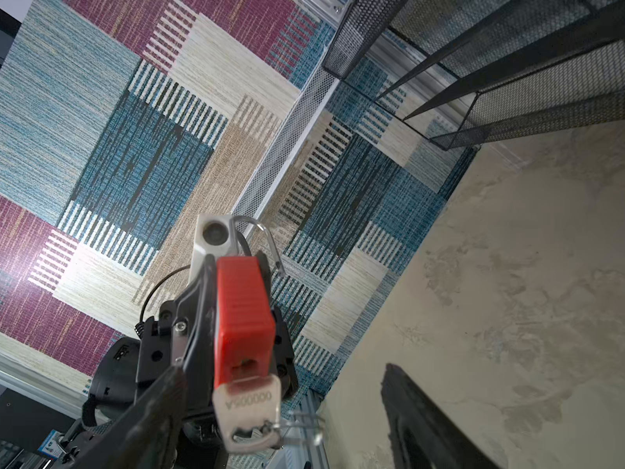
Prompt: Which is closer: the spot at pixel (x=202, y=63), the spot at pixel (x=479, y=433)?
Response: spot at pixel (x=479, y=433)

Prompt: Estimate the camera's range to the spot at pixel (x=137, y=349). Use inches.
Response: 8.6

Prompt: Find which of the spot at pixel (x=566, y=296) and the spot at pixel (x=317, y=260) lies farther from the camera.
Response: spot at pixel (x=317, y=260)

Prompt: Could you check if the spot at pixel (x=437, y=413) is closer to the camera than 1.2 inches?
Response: Nope.

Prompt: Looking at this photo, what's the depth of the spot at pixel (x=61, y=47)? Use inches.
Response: 18.9

